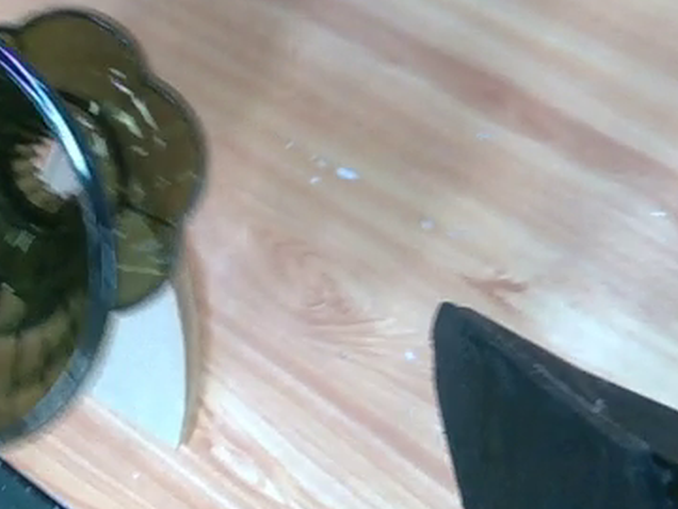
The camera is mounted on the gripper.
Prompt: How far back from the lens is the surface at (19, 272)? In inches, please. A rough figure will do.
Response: Close to 9 in.

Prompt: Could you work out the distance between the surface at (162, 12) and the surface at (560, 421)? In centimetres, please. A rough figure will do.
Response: 29 cm

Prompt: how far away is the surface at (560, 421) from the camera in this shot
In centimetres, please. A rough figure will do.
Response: 10 cm.

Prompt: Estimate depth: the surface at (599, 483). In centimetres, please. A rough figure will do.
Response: Roughly 9 cm.

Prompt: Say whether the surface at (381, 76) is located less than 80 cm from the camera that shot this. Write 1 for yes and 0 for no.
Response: 1

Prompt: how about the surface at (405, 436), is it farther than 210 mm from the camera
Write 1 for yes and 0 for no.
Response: 1

